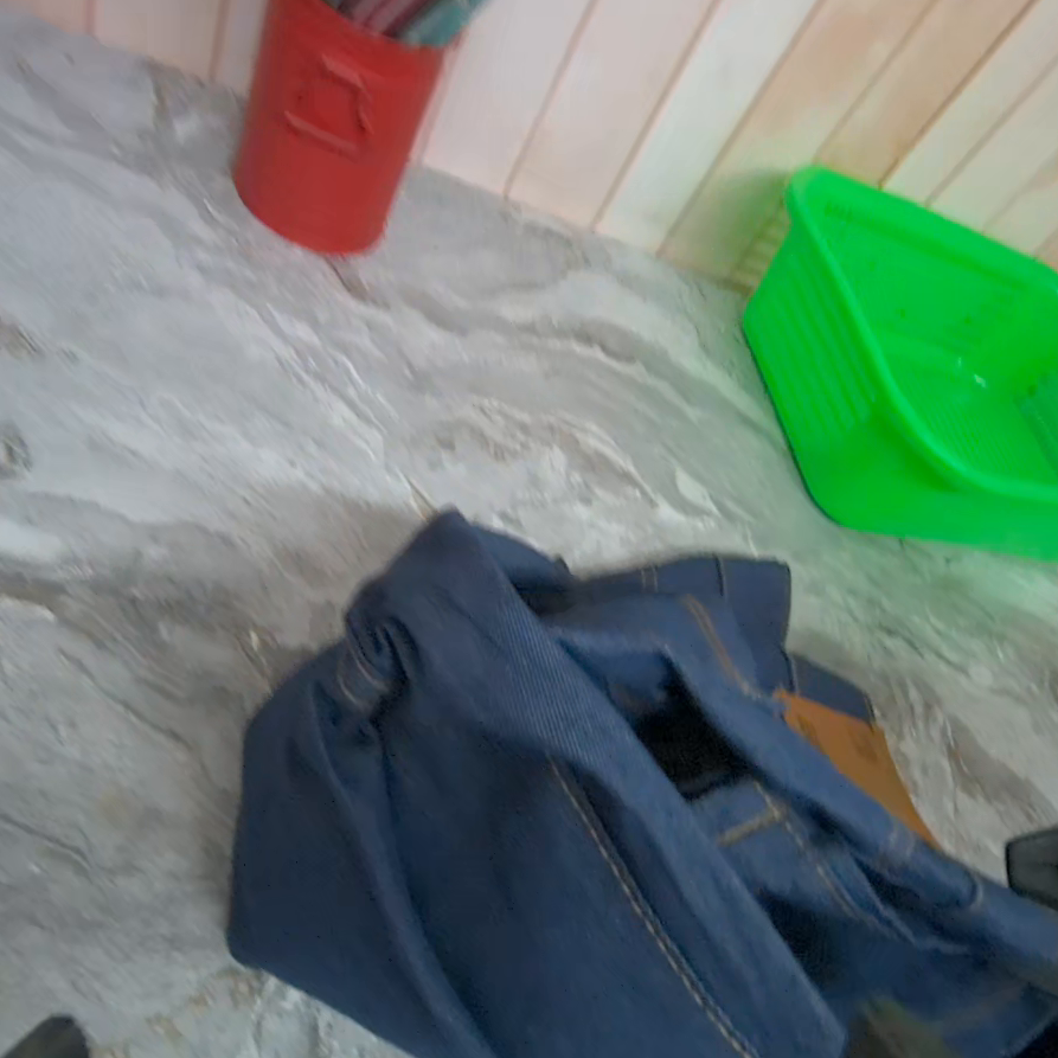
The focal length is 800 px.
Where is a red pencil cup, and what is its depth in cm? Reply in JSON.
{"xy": [341, 88], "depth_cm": 38.0}
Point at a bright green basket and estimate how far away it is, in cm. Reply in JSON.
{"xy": [974, 414], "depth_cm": 69.3}
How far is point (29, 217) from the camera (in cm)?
38.1
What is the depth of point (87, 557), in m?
0.315
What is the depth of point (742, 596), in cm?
41.7
